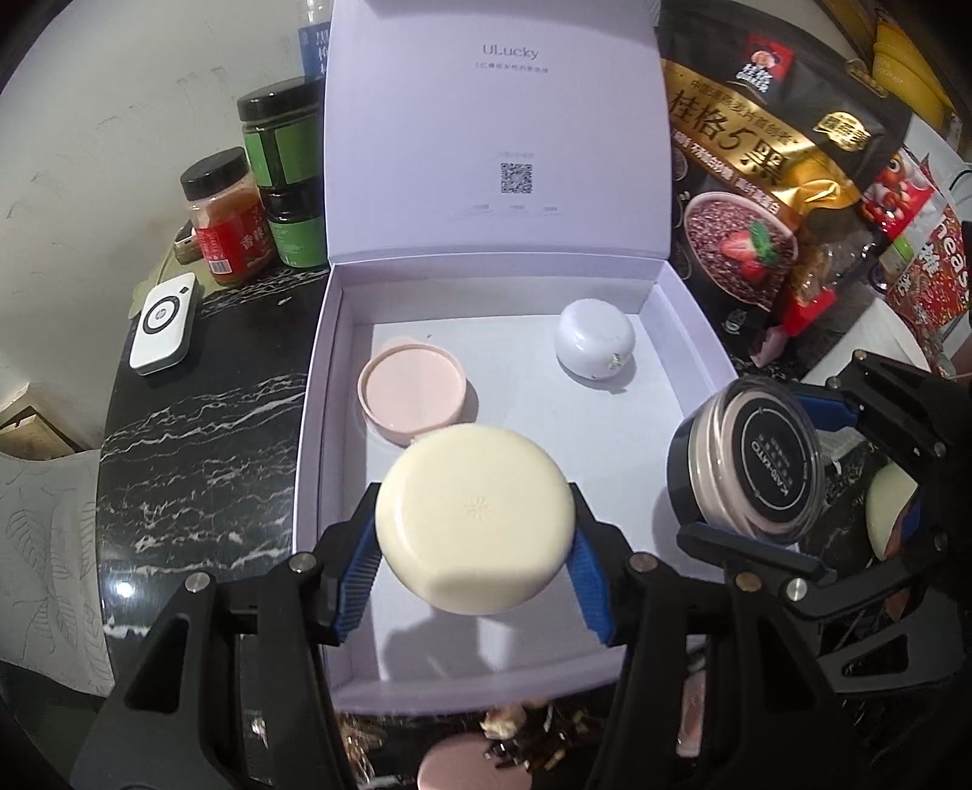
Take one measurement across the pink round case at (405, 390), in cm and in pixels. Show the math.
Actual size ≈ 5.9 cm
Edge pixels: (363, 411), (461, 365)
Size in the image = sqrt((461 - 363)^2 + (411 - 365)^2) = 108 px
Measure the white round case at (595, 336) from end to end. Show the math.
Actual size ≈ 5.1 cm
Edge pixels: (589, 382), (600, 300)
Size in the image = sqrt((600 - 589)^2 + (382 - 300)^2) = 83 px
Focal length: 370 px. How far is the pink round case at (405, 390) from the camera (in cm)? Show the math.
Distance = focal length * actual size / size in the image = 370 * 5.9 / 108 = 20.2 cm
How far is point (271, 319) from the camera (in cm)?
25.3
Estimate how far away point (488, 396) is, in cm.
22.1
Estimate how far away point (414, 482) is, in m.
0.09
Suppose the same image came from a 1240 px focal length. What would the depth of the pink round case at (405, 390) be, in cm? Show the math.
Distance = focal length * actual size / size in the image = 1240 * 5.9 / 108 = 67.7 cm
